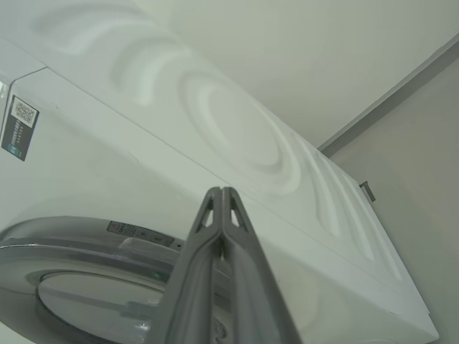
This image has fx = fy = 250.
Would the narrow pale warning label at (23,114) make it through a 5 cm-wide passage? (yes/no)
Yes
